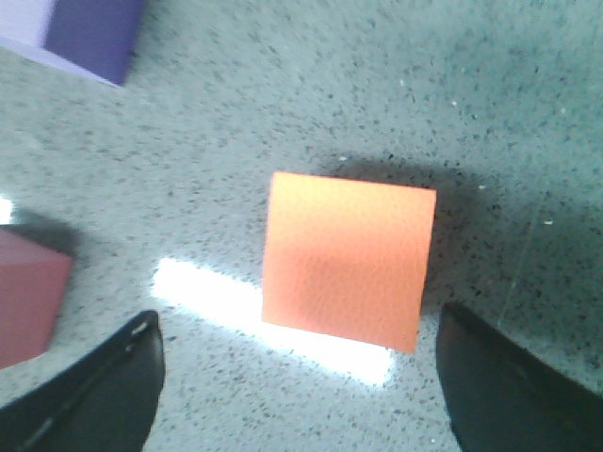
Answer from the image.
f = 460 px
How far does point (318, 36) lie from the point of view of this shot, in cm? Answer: Looks like 23.6 centimeters.
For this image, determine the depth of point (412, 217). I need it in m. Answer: 0.167 meters, roughly.
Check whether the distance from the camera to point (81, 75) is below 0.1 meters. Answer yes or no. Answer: no
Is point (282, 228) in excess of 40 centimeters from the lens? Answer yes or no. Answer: no
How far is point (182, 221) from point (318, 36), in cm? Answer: Approximately 11.9 centimeters.
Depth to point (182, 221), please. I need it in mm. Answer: Estimated at 249 millimeters.
